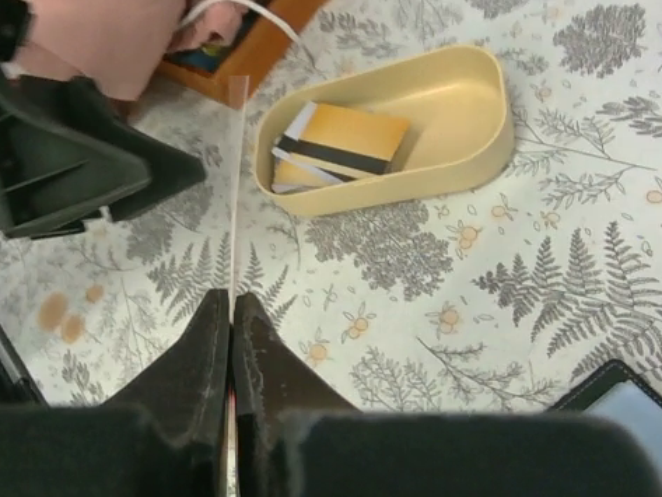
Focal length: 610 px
farther from camera (the spot at (601, 335) vs the spot at (55, 245)): the spot at (55, 245)
the spot at (396, 282) depth (from camera): 17.1 inches
viewer distance to the spot at (107, 9): 17.7 inches
depth of the spot at (399, 79): 18.5 inches
spatial distance the spot at (396, 282) to the spot at (107, 9): 12.0 inches
the spot at (275, 136) depth estimate: 19.6 inches
